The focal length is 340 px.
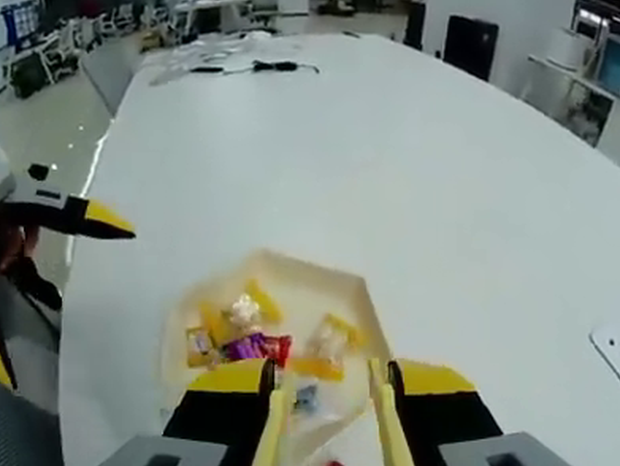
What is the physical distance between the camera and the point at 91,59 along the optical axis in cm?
73.5

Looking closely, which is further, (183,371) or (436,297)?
(436,297)

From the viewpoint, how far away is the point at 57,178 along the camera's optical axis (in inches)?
83.05

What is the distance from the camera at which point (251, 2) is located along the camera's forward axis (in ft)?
15.601

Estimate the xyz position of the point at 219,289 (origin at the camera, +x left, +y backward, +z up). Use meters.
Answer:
(0.094, -0.336, -0.059)

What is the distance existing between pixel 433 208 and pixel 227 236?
11.52 inches

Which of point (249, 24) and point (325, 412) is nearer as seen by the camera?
point (325, 412)

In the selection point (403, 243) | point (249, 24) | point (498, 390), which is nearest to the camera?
point (498, 390)

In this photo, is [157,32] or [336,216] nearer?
[336,216]

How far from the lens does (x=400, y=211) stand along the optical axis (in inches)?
18.06

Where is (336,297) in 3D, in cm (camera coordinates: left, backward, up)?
(-2.7, -34.1, -6.7)

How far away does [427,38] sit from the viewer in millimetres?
2632

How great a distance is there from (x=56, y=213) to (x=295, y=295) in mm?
250

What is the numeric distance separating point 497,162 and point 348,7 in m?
6.156

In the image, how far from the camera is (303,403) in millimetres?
250

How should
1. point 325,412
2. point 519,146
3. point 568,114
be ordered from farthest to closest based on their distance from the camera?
point 568,114, point 519,146, point 325,412

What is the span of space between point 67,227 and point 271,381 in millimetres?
250

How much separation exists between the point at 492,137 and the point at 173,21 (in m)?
5.583

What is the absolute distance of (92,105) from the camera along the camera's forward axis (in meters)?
3.159

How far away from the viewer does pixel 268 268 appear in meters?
0.358

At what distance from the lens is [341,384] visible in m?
0.270

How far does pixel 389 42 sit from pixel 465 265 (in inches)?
56.05

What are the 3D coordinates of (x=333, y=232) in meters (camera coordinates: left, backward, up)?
(-0.030, -0.429, 0.001)
